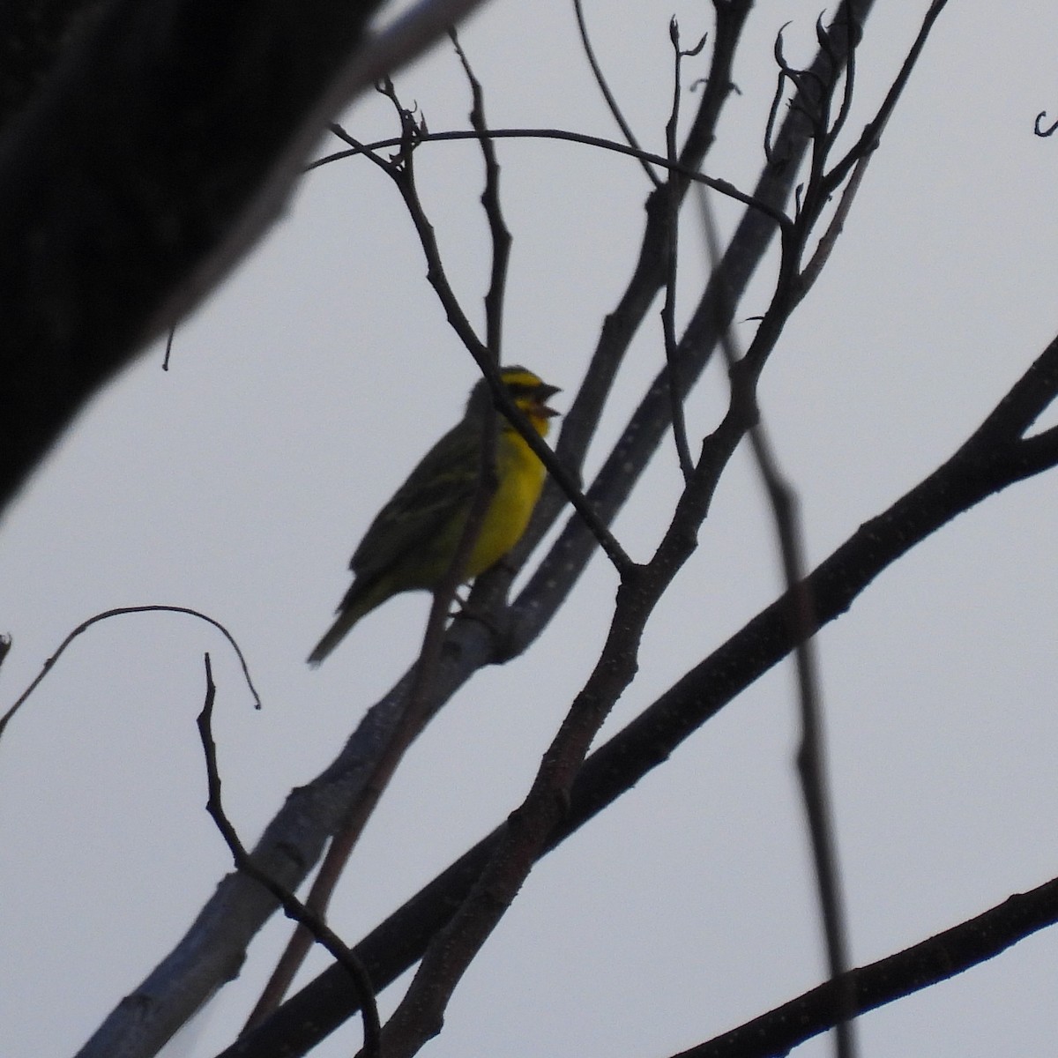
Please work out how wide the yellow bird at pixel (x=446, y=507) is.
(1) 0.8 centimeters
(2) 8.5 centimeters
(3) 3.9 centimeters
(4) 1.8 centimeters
(3) 3.9 centimeters
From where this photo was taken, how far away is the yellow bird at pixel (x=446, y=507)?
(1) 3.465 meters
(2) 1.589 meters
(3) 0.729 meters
(3) 0.729 meters
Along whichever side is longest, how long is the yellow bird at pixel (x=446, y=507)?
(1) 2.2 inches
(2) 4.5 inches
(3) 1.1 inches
(2) 4.5 inches
